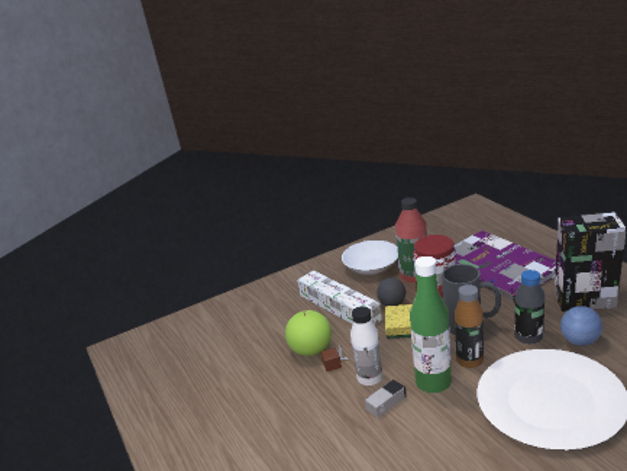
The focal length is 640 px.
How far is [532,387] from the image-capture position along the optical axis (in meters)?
0.98

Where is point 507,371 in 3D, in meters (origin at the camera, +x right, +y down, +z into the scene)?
(0.316, 0.222, 1.017)

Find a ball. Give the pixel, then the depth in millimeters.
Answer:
(581, 325), 1024 millimeters

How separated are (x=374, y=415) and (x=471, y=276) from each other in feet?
1.04

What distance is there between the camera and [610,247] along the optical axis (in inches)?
42.49

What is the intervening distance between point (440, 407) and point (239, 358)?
1.276 ft

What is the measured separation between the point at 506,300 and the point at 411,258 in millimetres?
203

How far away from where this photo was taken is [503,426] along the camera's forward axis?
911 mm

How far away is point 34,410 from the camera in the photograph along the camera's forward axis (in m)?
2.48

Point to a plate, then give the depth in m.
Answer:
(553, 399), 0.956 m

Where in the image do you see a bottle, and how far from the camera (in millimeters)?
[365,347], 1017 millimeters

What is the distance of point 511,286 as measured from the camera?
1220 millimetres

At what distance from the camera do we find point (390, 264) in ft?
4.36

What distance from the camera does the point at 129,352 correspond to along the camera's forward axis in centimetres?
124.4

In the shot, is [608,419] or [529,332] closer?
[608,419]

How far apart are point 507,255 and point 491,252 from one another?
3.5cm

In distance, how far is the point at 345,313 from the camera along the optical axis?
121.9cm

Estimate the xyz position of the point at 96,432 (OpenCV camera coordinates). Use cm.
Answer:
(-78.4, 71.3, 231.4)
